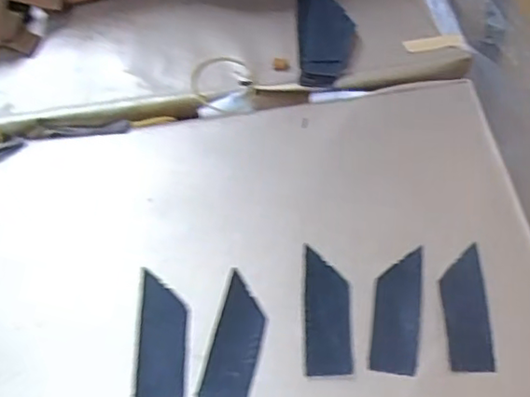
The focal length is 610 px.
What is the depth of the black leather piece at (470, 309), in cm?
29.6
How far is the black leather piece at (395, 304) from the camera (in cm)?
29.3
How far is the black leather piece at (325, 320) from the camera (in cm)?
29.1
